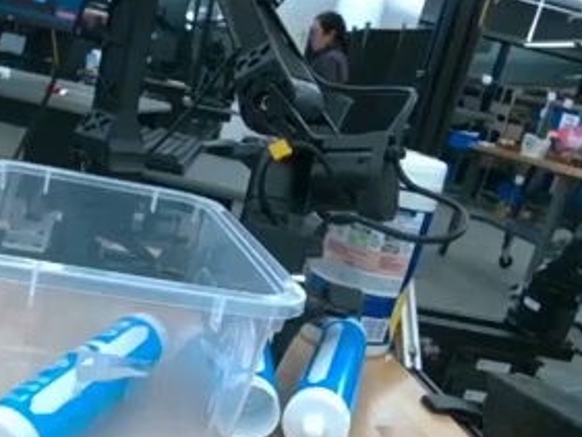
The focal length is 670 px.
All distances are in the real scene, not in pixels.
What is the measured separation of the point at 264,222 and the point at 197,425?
27.2cm

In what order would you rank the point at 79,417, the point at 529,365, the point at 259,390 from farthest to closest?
the point at 529,365
the point at 259,390
the point at 79,417

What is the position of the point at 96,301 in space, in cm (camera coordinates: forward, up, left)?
(30.4, -3.9, 9.2)

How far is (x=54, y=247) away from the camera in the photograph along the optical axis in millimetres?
526

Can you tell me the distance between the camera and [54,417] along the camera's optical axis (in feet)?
0.882

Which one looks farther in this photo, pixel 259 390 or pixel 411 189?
pixel 411 189

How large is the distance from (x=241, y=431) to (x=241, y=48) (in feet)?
1.090

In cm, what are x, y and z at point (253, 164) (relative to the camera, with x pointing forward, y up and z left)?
(60.0, 4.7, 3.5)

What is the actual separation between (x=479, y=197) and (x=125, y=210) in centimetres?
471.3

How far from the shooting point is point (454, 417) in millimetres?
666

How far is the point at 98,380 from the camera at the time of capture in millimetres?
299

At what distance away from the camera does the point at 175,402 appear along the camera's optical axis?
0.335 m

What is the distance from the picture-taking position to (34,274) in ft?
0.943

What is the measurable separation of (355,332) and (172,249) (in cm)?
18.1

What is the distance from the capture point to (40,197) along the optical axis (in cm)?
51.8

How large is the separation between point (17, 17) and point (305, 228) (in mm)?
1106

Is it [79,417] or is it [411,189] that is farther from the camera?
[411,189]

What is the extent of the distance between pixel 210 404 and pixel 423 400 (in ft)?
1.271

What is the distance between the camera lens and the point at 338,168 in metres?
0.576

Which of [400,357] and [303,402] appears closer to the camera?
[303,402]

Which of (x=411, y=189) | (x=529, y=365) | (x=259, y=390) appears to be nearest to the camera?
(x=259, y=390)

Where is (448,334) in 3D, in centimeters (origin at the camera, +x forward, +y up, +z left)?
(87.1, -14.6, -19.1)

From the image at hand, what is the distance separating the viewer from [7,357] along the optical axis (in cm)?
29.8
